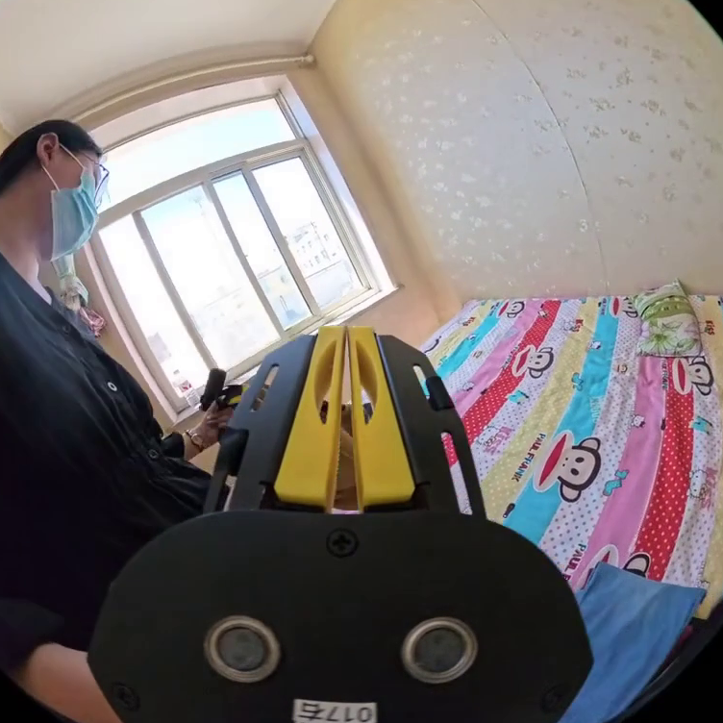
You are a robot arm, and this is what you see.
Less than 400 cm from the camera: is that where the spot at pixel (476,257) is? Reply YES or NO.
YES
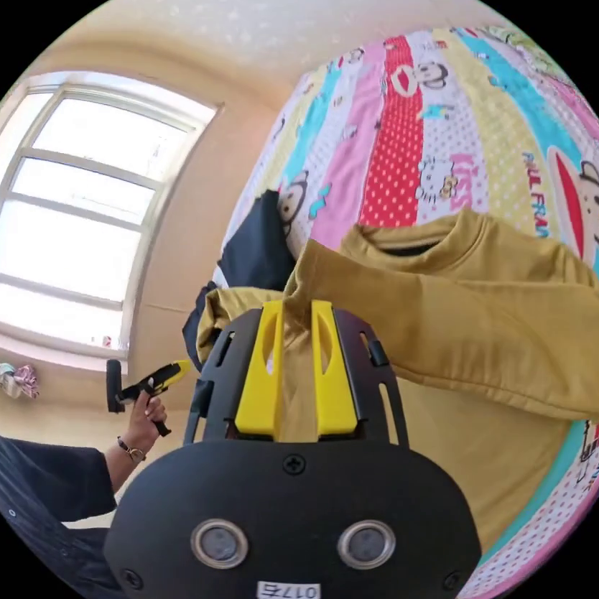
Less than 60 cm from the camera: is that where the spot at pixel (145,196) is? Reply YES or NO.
NO
